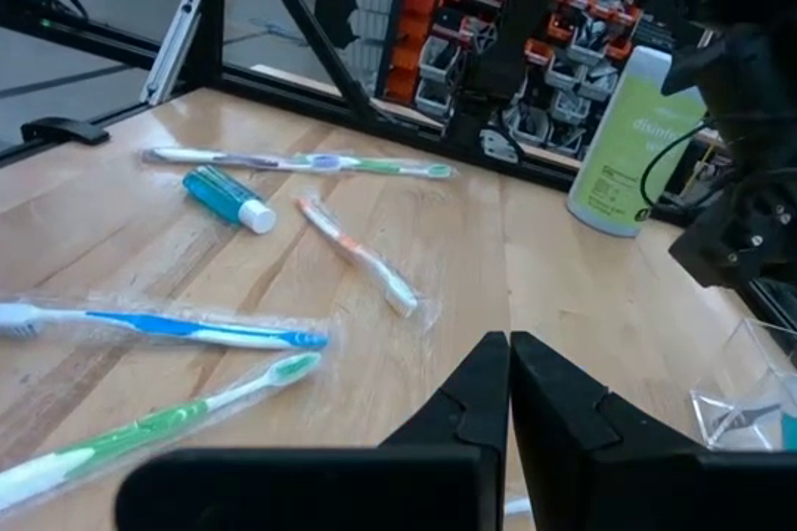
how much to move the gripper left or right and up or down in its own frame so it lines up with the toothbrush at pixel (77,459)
Left: 17.7 centimeters; down: 9.4 centimeters
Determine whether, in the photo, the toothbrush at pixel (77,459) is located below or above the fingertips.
Below
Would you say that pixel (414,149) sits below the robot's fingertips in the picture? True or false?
False
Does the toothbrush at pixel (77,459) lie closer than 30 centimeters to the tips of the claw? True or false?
True
